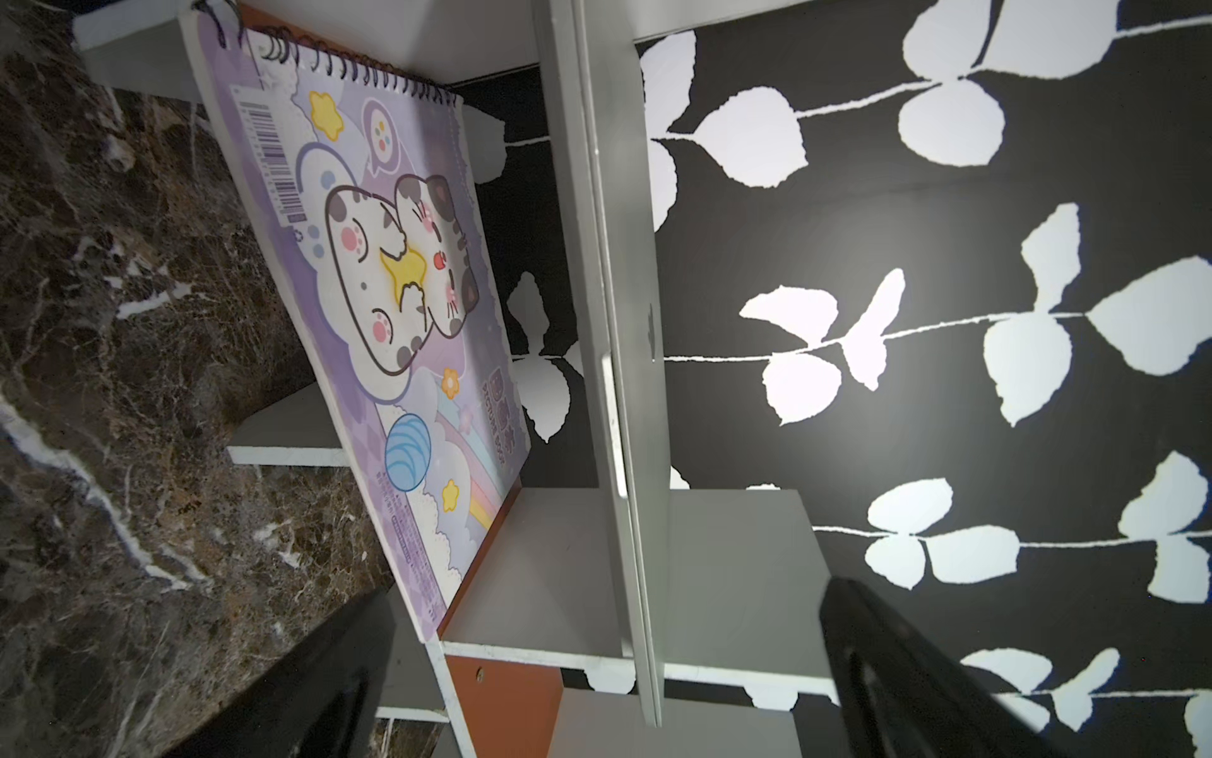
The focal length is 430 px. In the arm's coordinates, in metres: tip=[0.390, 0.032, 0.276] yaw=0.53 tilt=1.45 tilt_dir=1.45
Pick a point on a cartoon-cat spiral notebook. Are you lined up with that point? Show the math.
Cartoon-cat spiral notebook: at (394, 275)
Spot straight below the gripper: (129, 603)
Offset right in the image ≈ 0.061 m
Offset up in the image ≈ 0.149 m
Image right, in the arm's axes = (cos(yaw), sin(yaw)) = (cos(0.53), sin(0.53)) = (0.863, 0.506)
Image up, in the arm's axes = (-sin(yaw), cos(yaw)) = (-0.506, 0.863)
Move = offset right × image right + offset up × image up = 0.061 × (0.863, 0.506) + 0.149 × (-0.506, 0.863) = (-0.023, 0.159) m
Target = tip + move = (0.390, 0.032) + (-0.023, 0.159) = (0.367, 0.191) m
Length of the move = √((-0.023)² + 0.159²) = 0.161 m
Lined up (within 0.02 m)? 0.161 ≥ 0.02, so no
